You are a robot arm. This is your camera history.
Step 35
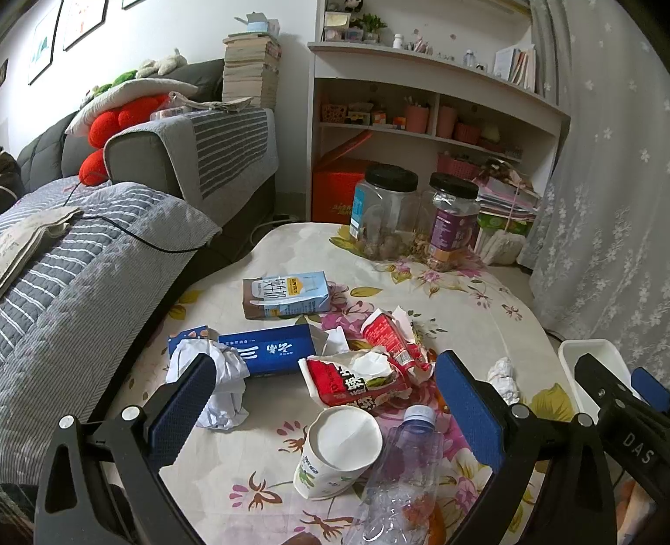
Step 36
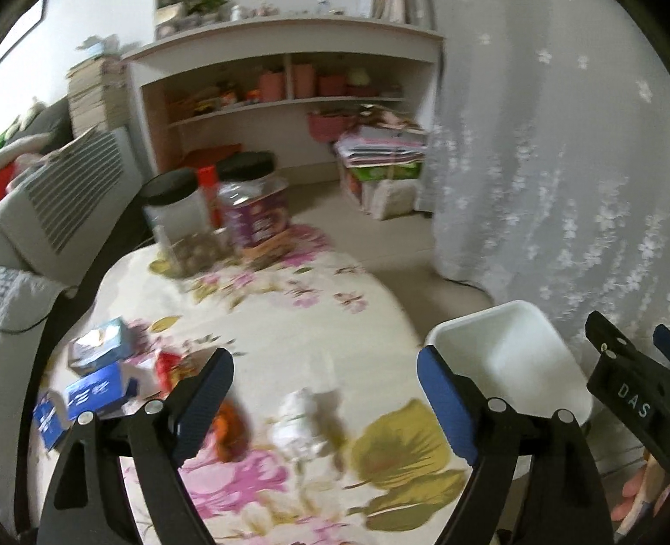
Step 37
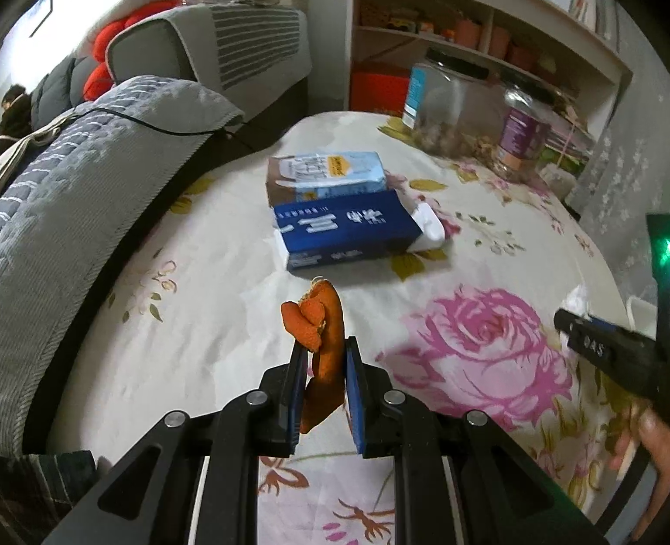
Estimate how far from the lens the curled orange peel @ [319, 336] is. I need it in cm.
10.3 cm
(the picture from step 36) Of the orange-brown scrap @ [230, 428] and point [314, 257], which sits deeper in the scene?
Point [314, 257]
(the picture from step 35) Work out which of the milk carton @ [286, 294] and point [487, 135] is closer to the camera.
The milk carton @ [286, 294]
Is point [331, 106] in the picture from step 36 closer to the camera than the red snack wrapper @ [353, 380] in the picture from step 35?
Nope
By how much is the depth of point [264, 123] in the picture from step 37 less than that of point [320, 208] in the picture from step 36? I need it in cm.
44.1 cm
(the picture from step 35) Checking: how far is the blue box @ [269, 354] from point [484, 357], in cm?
28.3 cm
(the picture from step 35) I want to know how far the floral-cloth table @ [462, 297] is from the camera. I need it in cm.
41.6 cm
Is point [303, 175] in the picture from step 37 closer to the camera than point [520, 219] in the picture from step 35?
Yep
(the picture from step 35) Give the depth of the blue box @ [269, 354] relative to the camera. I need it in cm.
26.9 cm
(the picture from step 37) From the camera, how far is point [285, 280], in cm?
20.9 cm
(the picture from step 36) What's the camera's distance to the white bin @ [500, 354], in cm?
41.5 cm
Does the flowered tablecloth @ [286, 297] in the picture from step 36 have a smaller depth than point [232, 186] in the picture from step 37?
Nope
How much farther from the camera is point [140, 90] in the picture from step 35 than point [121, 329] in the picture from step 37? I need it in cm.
32.0 cm
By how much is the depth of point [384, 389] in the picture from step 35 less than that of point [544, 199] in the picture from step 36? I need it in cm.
18.8 cm
